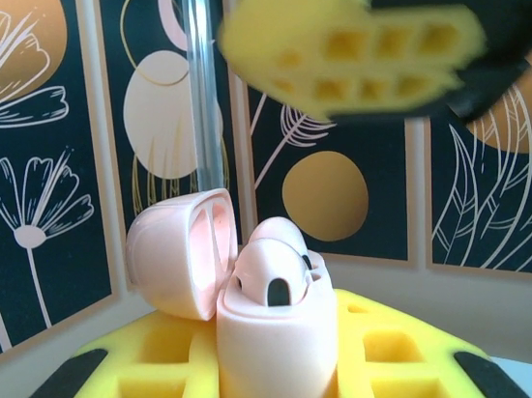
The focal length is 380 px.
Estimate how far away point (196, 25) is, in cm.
79.1
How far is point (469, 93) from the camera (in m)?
0.116
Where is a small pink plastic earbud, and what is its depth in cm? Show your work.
Location: (273, 275)
Edge pixels: (239, 256), (305, 292)
Size in the image = sqrt((305 - 239)**2 + (292 - 256)**2) = 75 px
Actual size ~ 1.2 cm
Distance = focal length * actual size / size in the image = 380 * 1.2 / 75 = 6.1 cm
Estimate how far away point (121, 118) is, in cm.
64.5
